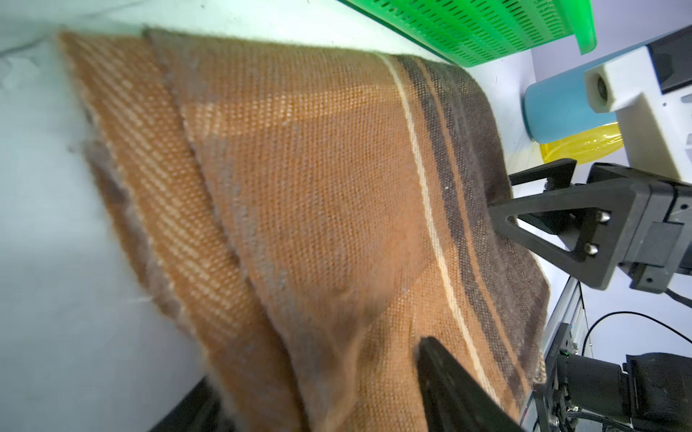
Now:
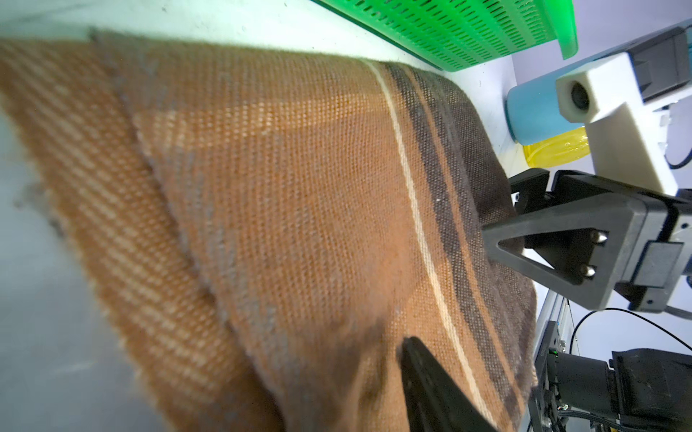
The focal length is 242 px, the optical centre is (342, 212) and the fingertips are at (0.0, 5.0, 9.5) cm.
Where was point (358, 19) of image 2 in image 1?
[375, 15]
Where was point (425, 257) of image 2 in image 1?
[434, 242]
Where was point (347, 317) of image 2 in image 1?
[349, 286]
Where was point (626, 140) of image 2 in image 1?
[646, 129]
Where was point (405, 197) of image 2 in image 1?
[416, 183]
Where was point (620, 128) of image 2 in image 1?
[641, 117]
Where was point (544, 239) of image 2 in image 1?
[562, 225]
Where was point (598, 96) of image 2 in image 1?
[614, 87]
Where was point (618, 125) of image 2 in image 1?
[639, 114]
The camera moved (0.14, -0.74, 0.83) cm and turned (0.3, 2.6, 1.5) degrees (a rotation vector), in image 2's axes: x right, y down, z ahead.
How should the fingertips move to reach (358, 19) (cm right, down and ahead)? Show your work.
Match in image 1: (375, 15)
Lens distortion: small
Without the rotation = (375, 15) rotated by (-0.3, -2.6, -1.5) degrees = (359, 17)
Shift in y = 17 − 19 = -2 px, too small to triangulate
Depth by eye ≈ 16.1 cm
Right of the camera ≈ 1.0 cm
Down from the camera ≈ -12.0 cm
Offset = (right, down, depth) − fingertips = (1.0, -12.0, 16.1) − (0.0, 5.0, 9.5) = (1.0, -17.0, 6.6) cm
Between the fingers? no
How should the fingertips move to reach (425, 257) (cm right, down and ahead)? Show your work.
Match in image 1: (434, 242)
Lens distortion: small
Without the rotation = (434, 242) rotated by (-0.3, -2.6, -1.5) degrees = (422, 241)
Shift in y = 241 − 257 = -16 px
Pixels from centre = 241 − 212 = 29 px
Depth = (focal length × move down − pixels from centre × move ahead) / shift = (242 × (-0.74) − 29 × 0.83) / (-16) = (-179.08 − 24.07) / (-16) = -203.15 / (-16) = 12.7 cm
Right of the camera ≈ 4.4 cm
Down from the camera ≈ 2.2 cm
Offset = (right, down, depth) − fingertips = (4.4, 2.2, 12.7) − (0.0, 5.0, 9.5) = (4.4, -2.8, 3.2) cm
Between the fingers? no
